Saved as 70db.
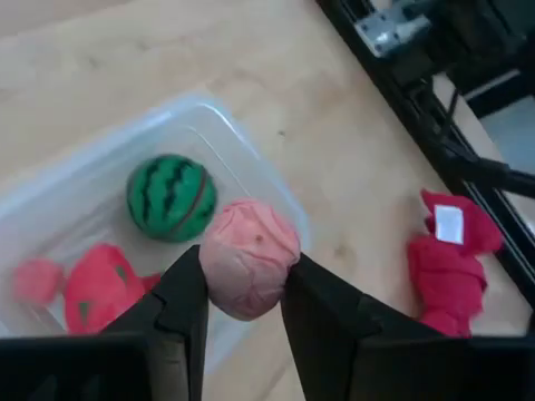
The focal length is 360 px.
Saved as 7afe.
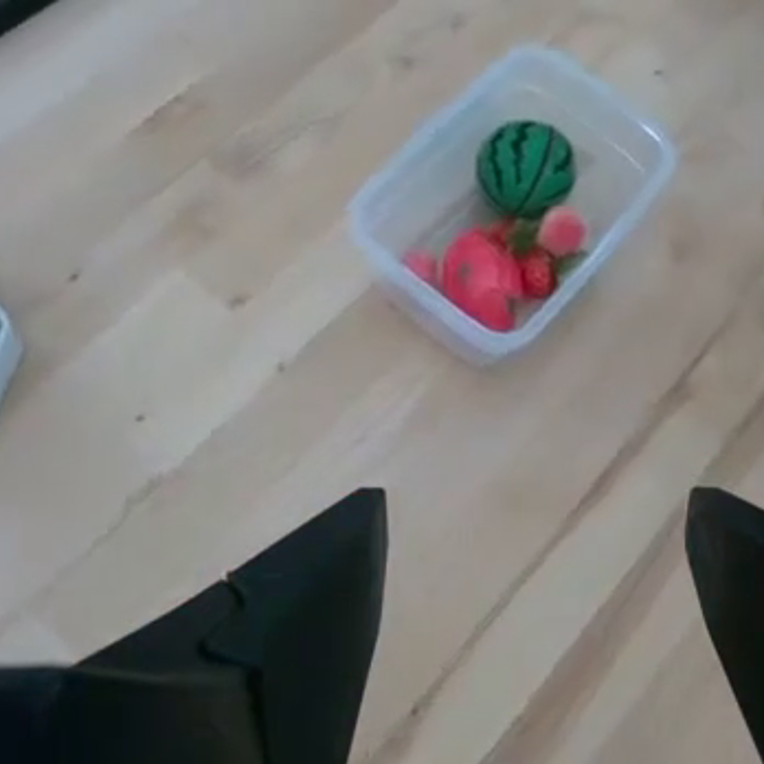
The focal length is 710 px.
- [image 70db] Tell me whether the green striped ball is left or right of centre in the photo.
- left
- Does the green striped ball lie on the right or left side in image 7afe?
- right
